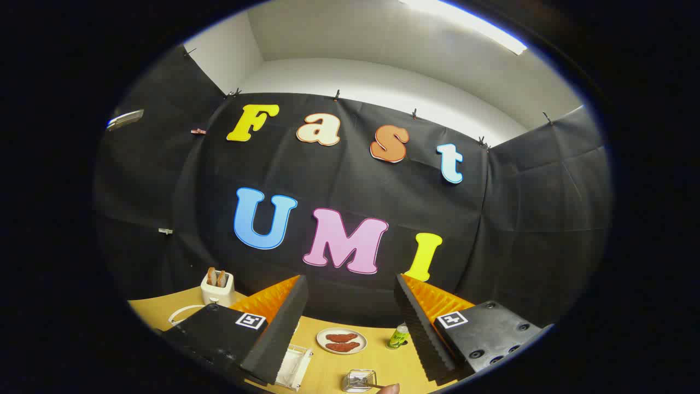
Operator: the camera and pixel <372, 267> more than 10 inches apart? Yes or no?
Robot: yes
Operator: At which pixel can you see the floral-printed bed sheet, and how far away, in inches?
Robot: I don't see the floral-printed bed sheet anywhere in the frame.
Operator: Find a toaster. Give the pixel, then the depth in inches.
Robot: <216, 291>, 16.2 inches
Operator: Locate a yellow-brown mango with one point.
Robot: This photo doesn't show any yellow-brown mango.
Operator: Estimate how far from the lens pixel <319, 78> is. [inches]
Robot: 43.4 inches
